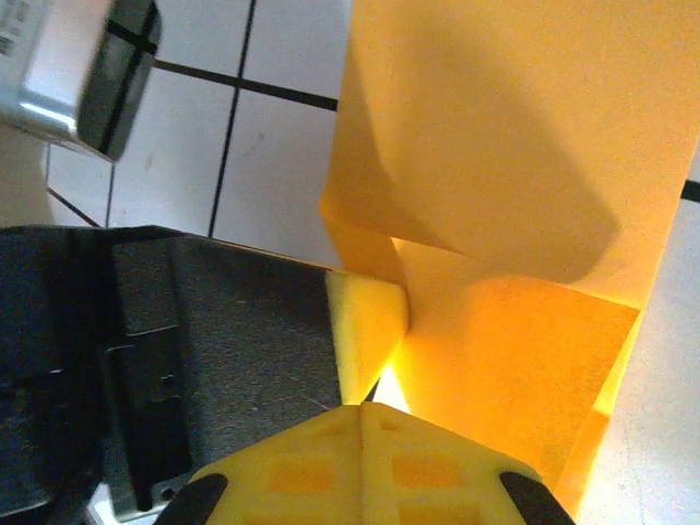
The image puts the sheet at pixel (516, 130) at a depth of one hundred twelve millimetres.
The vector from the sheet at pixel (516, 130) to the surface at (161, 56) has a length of one hundred eighty-one millimetres.
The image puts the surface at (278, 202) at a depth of one hundred sixty-seven millimetres.
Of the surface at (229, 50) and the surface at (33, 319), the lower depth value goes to the surface at (33, 319).
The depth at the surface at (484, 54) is one hundred sixteen millimetres.
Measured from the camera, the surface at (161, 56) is two hundred twelve millimetres away.
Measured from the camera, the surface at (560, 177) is one hundred six millimetres away.
